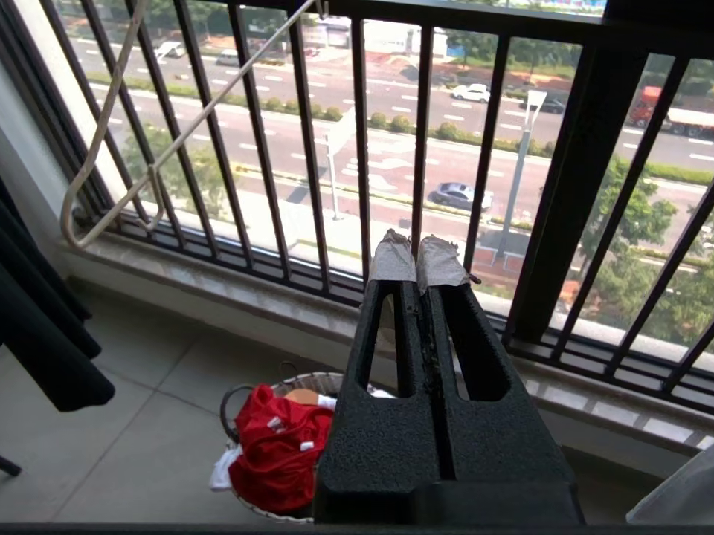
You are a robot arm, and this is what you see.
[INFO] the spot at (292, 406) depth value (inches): 40.8
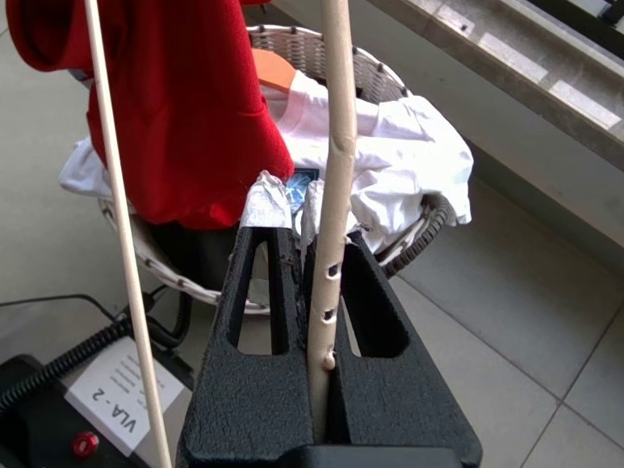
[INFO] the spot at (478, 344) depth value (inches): 35.2
